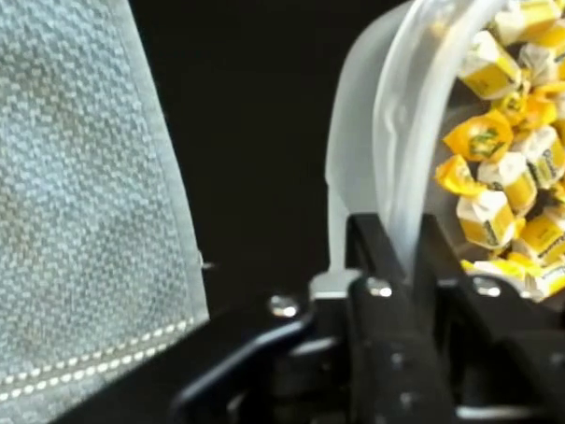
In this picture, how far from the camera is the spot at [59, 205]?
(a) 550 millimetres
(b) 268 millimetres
b
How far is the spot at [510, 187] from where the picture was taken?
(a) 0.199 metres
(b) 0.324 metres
a
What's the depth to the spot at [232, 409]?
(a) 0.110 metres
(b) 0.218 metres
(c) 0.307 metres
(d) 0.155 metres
a
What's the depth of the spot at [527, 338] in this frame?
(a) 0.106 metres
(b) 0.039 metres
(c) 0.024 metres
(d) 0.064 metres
a
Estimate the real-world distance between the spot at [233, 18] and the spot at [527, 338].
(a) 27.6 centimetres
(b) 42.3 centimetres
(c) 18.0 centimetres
c
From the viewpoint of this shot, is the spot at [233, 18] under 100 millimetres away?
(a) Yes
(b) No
b
